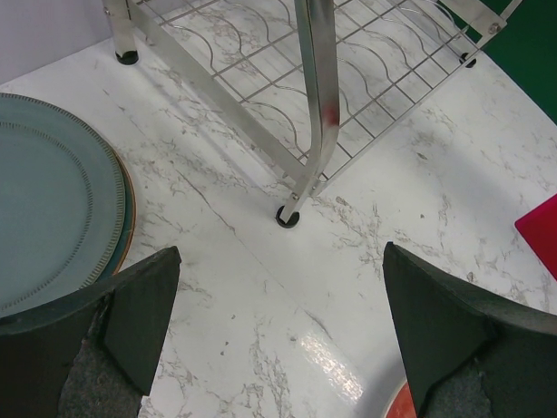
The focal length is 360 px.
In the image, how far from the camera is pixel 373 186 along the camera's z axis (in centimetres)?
40.1

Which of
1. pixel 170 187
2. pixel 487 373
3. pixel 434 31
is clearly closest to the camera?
pixel 487 373

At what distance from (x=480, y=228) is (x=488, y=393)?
385 mm

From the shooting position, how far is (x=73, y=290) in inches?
10.74

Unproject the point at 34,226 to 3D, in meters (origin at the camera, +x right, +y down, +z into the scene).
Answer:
(-0.202, 0.014, 0.295)

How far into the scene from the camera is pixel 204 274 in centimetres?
32.9

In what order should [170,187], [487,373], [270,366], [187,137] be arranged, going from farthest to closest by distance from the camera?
[187,137], [170,187], [270,366], [487,373]

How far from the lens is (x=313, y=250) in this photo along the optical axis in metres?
0.358

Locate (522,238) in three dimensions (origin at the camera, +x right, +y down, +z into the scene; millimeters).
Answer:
(288, 35, 413)

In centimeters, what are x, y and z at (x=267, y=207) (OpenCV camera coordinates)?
(-1.2, -0.2, 36.7)

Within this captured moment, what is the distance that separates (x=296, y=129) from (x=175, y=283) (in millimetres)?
299

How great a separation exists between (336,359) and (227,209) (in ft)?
0.577

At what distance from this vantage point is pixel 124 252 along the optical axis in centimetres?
29.3

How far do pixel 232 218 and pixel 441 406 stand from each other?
0.279 meters

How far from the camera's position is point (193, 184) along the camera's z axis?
36.1 centimetres

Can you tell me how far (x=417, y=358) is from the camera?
111 mm

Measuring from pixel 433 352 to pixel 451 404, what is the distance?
14 mm

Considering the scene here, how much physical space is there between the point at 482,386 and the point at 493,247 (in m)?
0.384

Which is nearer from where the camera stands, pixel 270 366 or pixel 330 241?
pixel 270 366

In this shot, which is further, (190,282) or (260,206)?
(260,206)

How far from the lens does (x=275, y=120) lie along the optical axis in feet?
1.347

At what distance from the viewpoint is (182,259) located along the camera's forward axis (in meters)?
0.330

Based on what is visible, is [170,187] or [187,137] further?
[187,137]
